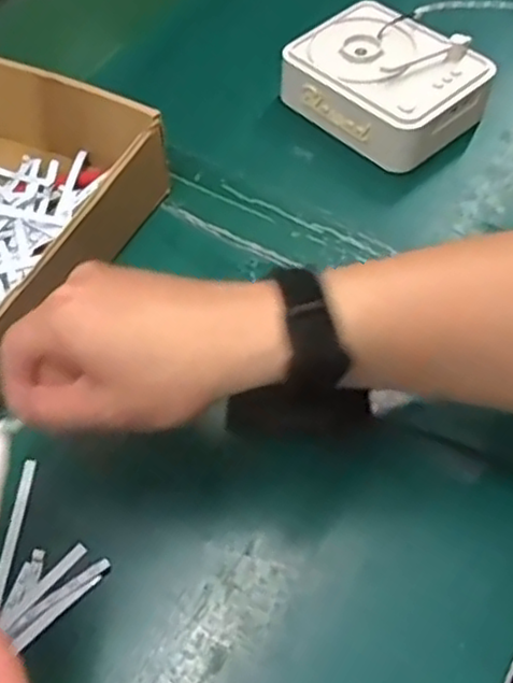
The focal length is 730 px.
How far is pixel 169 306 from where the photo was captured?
0.32 metres

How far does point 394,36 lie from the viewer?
1.745ft

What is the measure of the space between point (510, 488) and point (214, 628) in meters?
0.16

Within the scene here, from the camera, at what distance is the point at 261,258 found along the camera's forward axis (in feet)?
1.57

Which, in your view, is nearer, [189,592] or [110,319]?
[110,319]

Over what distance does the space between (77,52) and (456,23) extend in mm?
793

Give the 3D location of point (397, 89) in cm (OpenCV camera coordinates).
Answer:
(9.3, -17.4, 50.2)

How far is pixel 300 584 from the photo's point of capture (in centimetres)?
37.1

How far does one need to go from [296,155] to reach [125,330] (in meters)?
0.27

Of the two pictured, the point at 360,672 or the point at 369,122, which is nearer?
the point at 360,672

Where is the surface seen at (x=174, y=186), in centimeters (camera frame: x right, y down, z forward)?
(-6.0, -11.2, 50.6)

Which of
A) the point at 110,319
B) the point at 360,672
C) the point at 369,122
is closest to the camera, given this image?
the point at 110,319

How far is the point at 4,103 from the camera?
0.50 meters

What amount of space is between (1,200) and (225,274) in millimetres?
162

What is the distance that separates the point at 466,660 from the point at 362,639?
0.04 metres

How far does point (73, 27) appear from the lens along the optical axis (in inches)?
44.41

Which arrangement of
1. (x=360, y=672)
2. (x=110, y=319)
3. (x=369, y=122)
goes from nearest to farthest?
(x=110, y=319) → (x=360, y=672) → (x=369, y=122)

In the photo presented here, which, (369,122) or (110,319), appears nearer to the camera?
(110,319)

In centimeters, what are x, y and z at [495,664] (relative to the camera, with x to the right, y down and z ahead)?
(10.3, 14.2, 35.6)

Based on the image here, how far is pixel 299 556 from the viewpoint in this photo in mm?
376

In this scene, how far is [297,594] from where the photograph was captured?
36.9cm

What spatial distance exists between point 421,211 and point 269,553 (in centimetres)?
25.4

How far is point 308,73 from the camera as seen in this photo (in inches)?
20.48
